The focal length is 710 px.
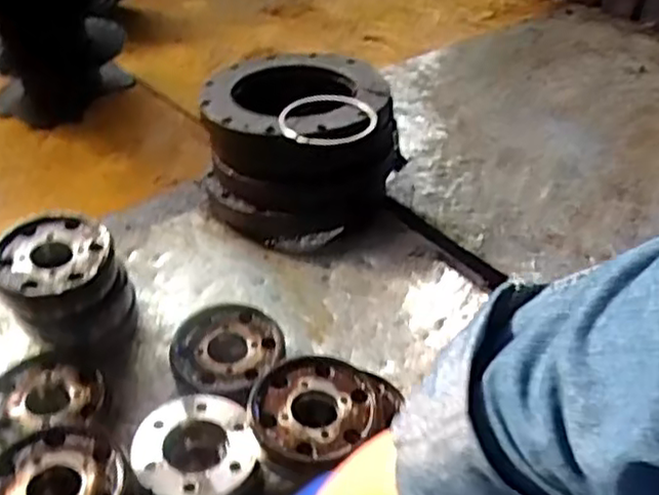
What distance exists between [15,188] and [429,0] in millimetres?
738

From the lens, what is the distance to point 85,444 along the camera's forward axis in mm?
609

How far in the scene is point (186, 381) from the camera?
71.5 cm

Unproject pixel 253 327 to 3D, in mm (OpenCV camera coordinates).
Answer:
(-82, 86, 768)

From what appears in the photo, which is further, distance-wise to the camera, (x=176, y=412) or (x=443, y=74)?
(x=443, y=74)

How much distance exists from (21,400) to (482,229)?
1.863 feet

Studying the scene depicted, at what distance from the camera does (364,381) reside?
684 millimetres

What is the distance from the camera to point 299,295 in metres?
0.85

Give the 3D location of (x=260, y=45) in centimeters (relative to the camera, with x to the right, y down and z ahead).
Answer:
(-12.7, -37.3, 131.5)

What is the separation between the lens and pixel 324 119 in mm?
805

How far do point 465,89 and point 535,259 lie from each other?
0.32m

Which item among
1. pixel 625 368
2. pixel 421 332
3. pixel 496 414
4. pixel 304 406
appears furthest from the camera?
pixel 421 332

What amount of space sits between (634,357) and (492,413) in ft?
0.22

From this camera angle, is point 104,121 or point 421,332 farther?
point 104,121

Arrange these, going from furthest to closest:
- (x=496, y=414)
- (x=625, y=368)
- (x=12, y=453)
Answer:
(x=12, y=453), (x=496, y=414), (x=625, y=368)

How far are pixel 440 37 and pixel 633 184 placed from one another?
0.42 metres

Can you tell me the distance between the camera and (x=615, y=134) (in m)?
1.04

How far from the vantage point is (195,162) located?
101.9cm

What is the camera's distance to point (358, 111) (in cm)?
82.5

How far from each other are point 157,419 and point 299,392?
0.14 meters

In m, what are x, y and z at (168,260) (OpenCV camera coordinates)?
(-0.195, 0.016, 0.861)

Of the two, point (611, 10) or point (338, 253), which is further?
point (611, 10)

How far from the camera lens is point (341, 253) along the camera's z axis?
0.88m
